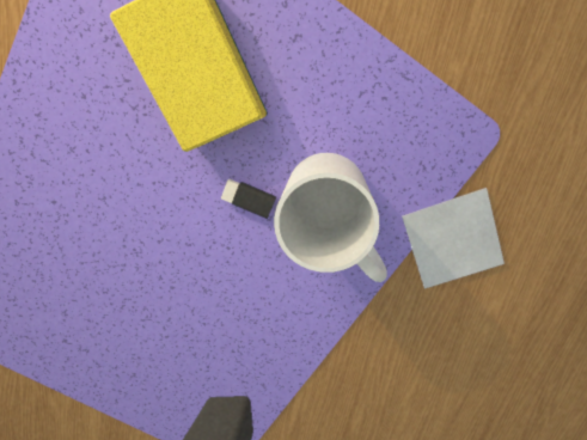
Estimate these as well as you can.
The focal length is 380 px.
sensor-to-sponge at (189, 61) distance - 268 mm
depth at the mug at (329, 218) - 324 mm
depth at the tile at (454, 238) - 321 mm
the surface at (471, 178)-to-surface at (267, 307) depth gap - 53 mm
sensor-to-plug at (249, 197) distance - 316 mm
